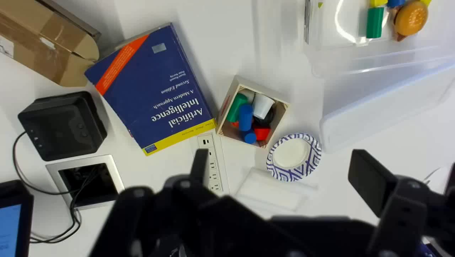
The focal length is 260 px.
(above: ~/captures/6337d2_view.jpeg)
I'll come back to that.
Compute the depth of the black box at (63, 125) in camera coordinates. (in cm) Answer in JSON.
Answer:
{"answer_cm": 52.7}
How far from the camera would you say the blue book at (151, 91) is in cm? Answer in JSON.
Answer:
{"answer_cm": 54.6}
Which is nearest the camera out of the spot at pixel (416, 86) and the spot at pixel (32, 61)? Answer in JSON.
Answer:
{"answer": "spot at pixel (32, 61)"}
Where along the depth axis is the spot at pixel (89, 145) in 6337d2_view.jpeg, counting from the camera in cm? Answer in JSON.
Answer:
{"answer_cm": 55.6}
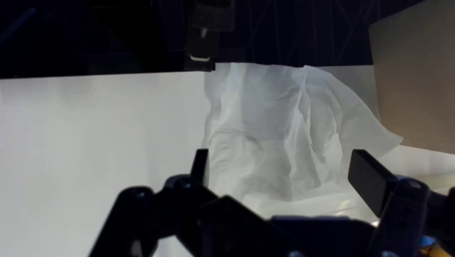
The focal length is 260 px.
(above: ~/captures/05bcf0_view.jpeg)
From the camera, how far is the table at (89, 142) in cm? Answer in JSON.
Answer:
{"answer_cm": 26.4}
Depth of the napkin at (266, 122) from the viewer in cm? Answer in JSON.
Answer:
{"answer_cm": 28.9}
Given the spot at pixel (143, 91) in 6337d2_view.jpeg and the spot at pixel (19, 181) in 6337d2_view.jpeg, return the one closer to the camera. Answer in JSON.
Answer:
{"answer": "spot at pixel (143, 91) in 6337d2_view.jpeg"}
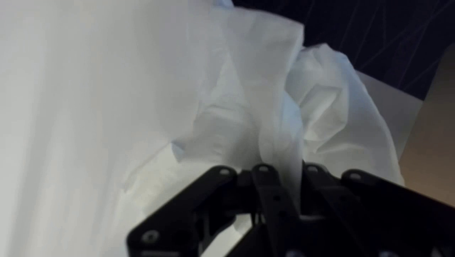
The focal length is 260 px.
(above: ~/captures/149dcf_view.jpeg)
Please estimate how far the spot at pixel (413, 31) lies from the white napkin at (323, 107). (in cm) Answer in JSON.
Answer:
{"answer_cm": 104.2}
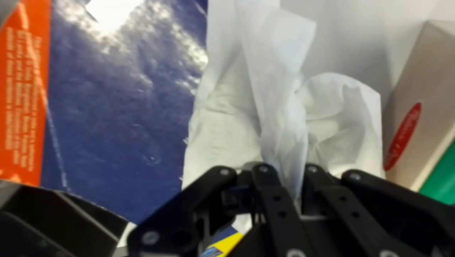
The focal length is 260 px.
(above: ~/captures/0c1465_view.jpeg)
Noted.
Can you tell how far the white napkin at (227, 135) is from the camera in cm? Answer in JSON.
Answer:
{"answer_cm": 16.7}
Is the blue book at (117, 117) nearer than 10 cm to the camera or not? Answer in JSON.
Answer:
{"answer": false}
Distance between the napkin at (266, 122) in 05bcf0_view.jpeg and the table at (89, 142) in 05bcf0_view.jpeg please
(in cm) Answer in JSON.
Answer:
{"answer_cm": 18.6}
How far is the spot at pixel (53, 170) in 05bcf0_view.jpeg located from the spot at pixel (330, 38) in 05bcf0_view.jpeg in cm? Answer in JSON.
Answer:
{"answer_cm": 104.1}
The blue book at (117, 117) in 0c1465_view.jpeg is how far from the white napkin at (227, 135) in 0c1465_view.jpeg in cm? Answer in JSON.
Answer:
{"answer_cm": 7.1}
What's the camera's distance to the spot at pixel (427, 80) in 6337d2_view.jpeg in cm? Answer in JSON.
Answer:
{"answer_cm": 59.6}
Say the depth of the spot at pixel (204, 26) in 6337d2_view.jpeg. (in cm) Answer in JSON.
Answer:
{"answer_cm": 55.1}
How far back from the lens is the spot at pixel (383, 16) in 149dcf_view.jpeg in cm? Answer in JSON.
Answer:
{"answer_cm": 90.3}
